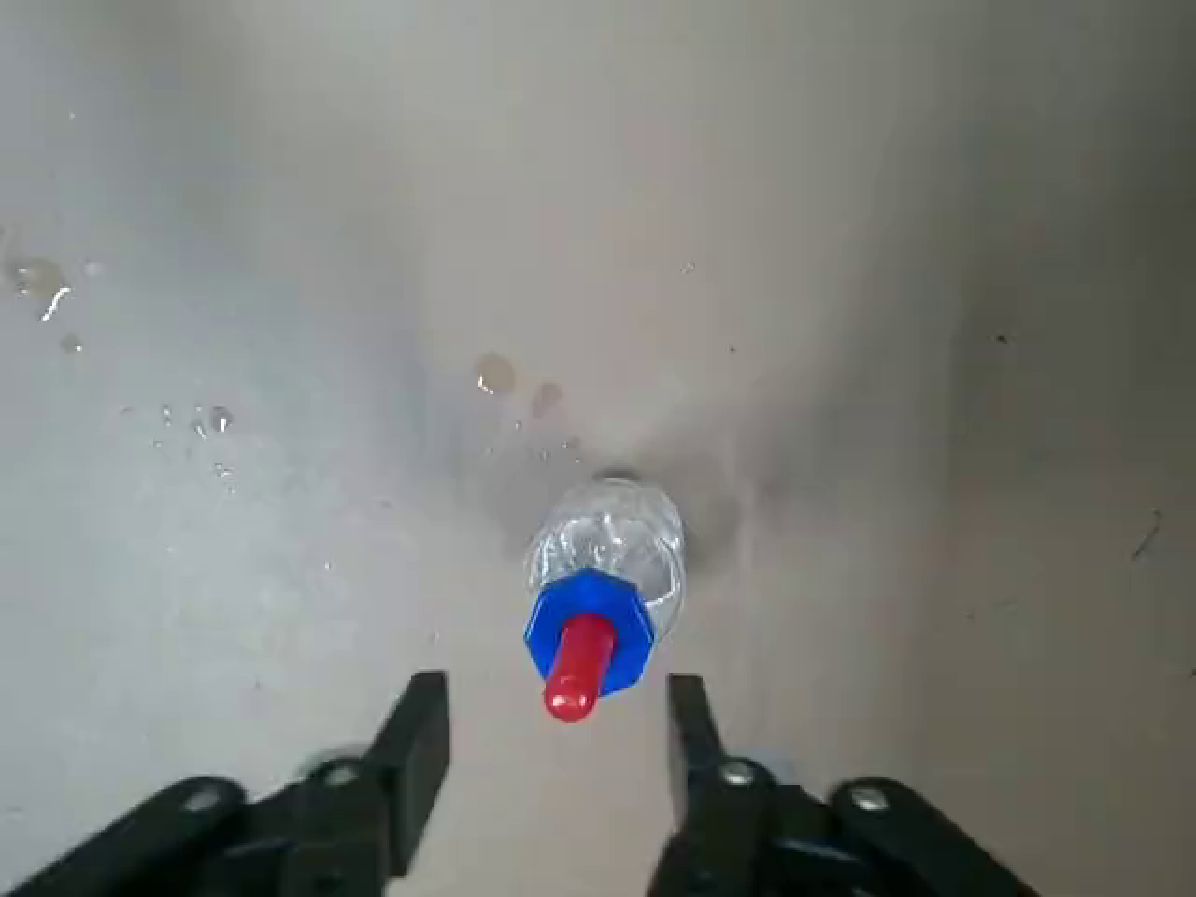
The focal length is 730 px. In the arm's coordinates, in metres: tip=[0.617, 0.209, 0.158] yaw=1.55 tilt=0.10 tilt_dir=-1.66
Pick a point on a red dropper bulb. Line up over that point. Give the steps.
Red dropper bulb: pixel (587, 636)
Going straight down, the gripper lands at: (580, 649)
Offset right in the picture: about 0.001 m
Offset up in the picture: about 0.001 m
Picture right, in the arm's axes = (cos(yaw), sin(yaw)) = (cos(1.55), sin(1.55)) = (0.021, 1.000)
Picture up, in the arm's axes = (-sin(yaw), cos(yaw)) = (-1.000, 0.021)
Move = offset right * picture right + offset up * picture up = 0.001 * (0.021, 1.000) + 0.001 * (-1.000, 0.021) = (-0.001, 0.001) m
New position = tip + move = (0.617, 0.209) + (-0.001, 0.001) = (0.616, 0.210) m
Distance to move = sqrt((-0.001)^2 + 0.001^2) = 0.001 m
Lined up before the move (within 0.02 m)? 0.001 < 0.02, so yes
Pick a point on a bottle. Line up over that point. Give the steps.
Bottle: pixel (608, 550)
Going straight down, the gripper lands at: (580, 649)
Offset right in the picture: about 0.002 m
Offset up in the picture: about 0.013 m
Picture right, in the arm's axes = (cos(yaw), sin(yaw)) = (cos(1.55), sin(1.55)) = (0.021, 1.000)
Picture up, in the arm's axes = (-sin(yaw), cos(yaw)) = (-1.000, 0.021)
Move = offset right * picture right + offset up * picture up = 0.002 * (0.021, 1.000) + 0.013 * (-1.000, 0.021) = (-0.013, 0.002) m
New position = tip + move = (0.617, 0.209) + (-0.013, 0.002) = (0.604, 0.211) m
Distance to move = sqrt((-0.013)^2 + 0.002^2) = 0.013 m
Lined up before the move (within 0.02 m)? 0.013 < 0.02, so yes
